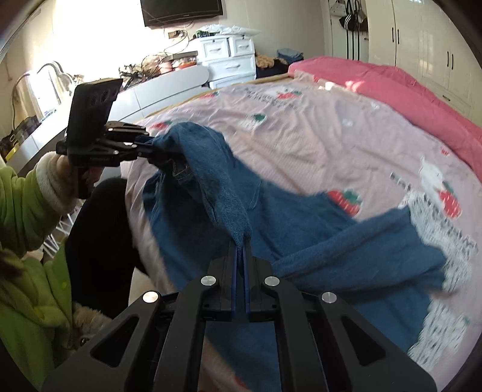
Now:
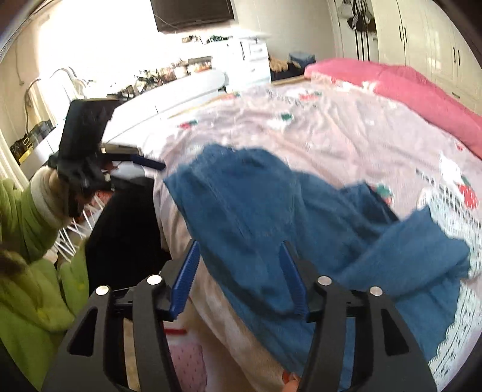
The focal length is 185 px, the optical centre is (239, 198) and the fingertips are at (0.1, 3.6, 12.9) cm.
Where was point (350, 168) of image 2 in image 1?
[317, 173]
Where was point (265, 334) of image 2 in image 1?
[215, 334]
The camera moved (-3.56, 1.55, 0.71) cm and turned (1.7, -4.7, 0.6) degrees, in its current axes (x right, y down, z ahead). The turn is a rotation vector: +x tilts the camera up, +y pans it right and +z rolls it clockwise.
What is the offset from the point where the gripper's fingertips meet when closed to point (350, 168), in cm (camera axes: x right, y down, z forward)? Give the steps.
Match in image 1: (317, 173)
Lens distortion: too large to triangulate
Estimated depth ≈ 27.2 cm
Right of the camera ≈ 18.9 cm
Down from the camera ≈ -5.1 cm
Offset = (right, down, depth) - fingertips = (18.9, -5.1, 27.2) - (0.1, 3.6, 12.9) = (18.8, -8.7, 14.3) cm
Would closing now pinch that exact spot? no
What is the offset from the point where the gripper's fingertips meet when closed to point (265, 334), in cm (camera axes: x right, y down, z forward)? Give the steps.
Match in image 1: (215, 334)
Lens distortion: too large to triangulate
Estimated depth ≈ 13.7 cm
Right of the camera ≈ 2.4 cm
Down from the camera ≈ 12.6 cm
Offset = (right, down, depth) - fingertips = (2.4, 12.6, 13.7) - (0.1, 3.6, 12.9) = (2.3, 9.0, 0.8) cm
Would closing now pinch that exact spot? no
